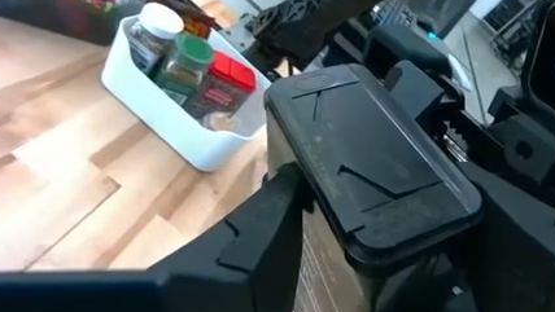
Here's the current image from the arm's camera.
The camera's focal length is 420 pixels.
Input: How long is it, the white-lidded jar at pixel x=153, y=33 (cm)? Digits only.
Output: 7
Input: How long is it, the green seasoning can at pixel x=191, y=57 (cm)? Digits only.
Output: 8
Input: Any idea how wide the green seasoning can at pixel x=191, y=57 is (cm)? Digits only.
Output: 4
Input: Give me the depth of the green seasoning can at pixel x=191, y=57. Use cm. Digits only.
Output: 45
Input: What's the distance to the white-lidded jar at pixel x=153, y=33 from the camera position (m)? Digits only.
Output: 0.45
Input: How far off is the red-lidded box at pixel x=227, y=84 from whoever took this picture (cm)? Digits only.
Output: 52
